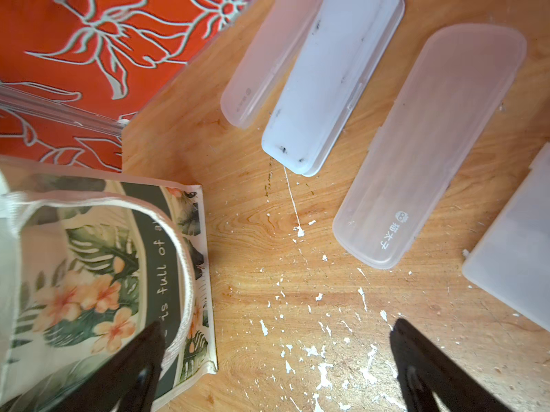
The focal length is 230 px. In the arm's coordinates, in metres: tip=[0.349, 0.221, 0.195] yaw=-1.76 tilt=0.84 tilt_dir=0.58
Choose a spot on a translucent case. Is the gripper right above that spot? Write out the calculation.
Translucent case: pixel (461, 76)
Where the gripper would land: (388, 270)
Gap right in the picture ≈ 0.068 m
Gap up in the picture ≈ 0.161 m
Picture right, in the arm's axes = (cos(yaw), sin(yaw)) = (cos(-1.76), sin(-1.76)) = (-0.188, -0.982)
Picture up, in the arm's axes = (-sin(yaw), cos(yaw)) = (0.982, -0.188)
Move = gap right × picture right + gap up × picture up = 0.068 × (-0.188, -0.982) + 0.161 × (0.982, -0.188) = (0.145, -0.097) m
Target = tip + move = (0.349, 0.221) + (0.145, -0.097) = (0.494, 0.124) m
Distance to move = √(0.145² + (-0.097)²) = 0.174 m
Lined up (within 0.02 m)? 0.174 ≥ 0.02, so no
